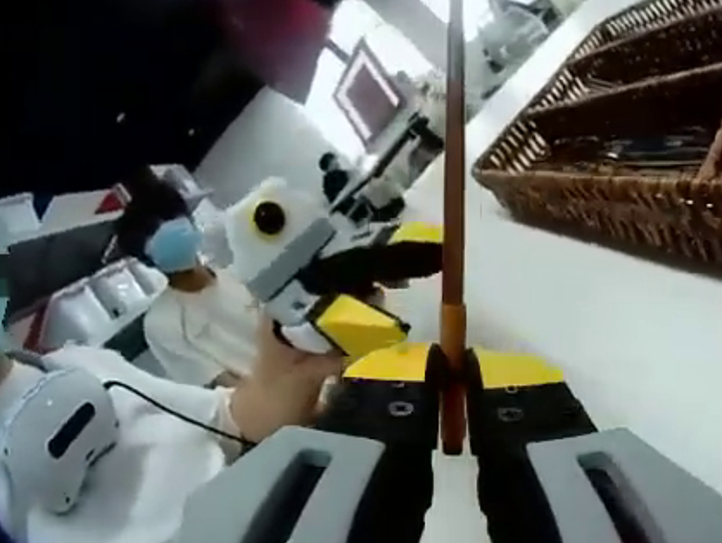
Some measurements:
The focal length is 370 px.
As far as I can tell, pixel (199, 134) is four hundred five centimetres from the camera.
Pixel (418, 49) has a depth from the camera of three hundred sixty-eight centimetres.
Looking through the camera, the reddish-brown handle at pixel (453, 149) is about eleven centimetres away.
The distance between the lens and pixel (202, 265) is ninety-five centimetres.
The depth of pixel (379, 398) is nine centimetres.
Pixel (482, 426) sits eight centimetres from the camera.
